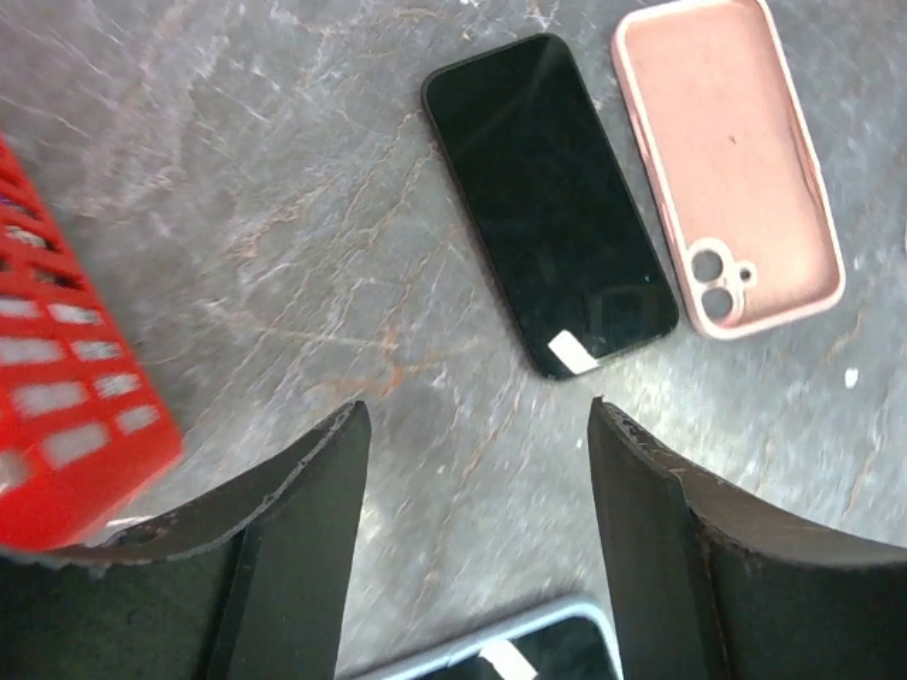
Whether the case at 696,50 is to the gripper's right. Yes or no?

yes

Looking at this photo, what's the depth of the black phone at 529,156? Tell me briefly.

27.0 centimetres from the camera.

side-to-side offset of the black phone at 529,156 from fingertips
Tell me briefly.

Probably 2.1 centimetres right.

